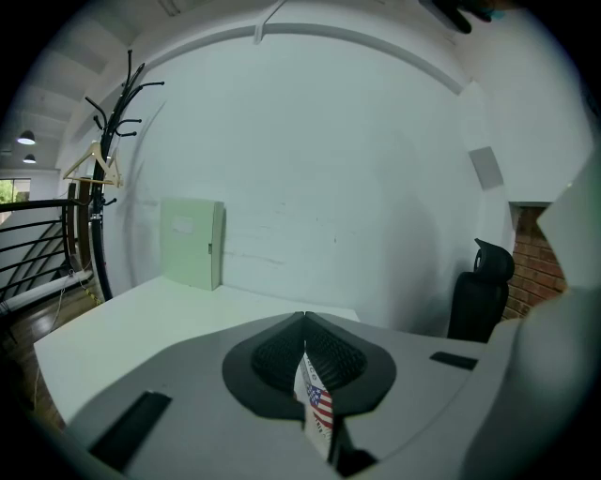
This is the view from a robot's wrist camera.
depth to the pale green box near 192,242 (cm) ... 41.5
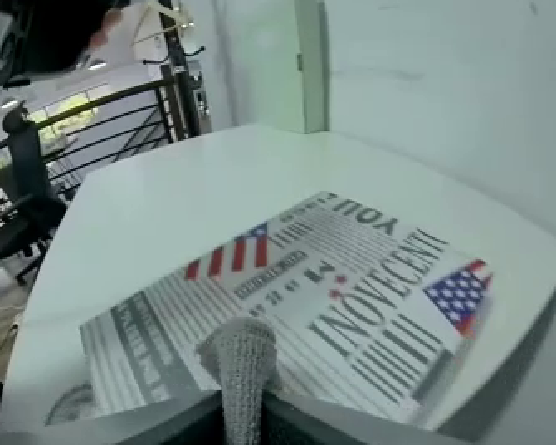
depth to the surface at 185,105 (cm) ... 102.9
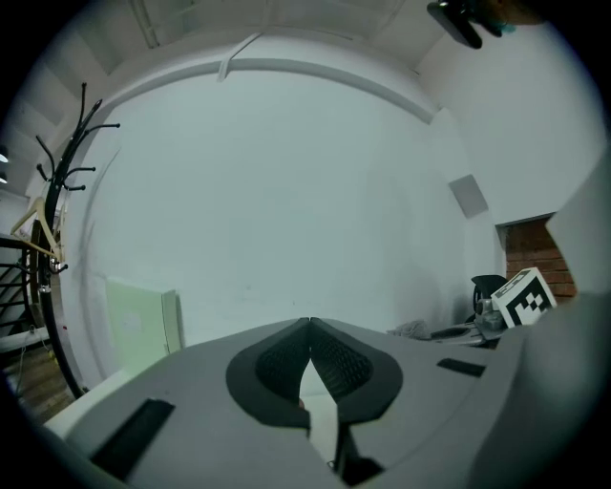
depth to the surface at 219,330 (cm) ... 32.8
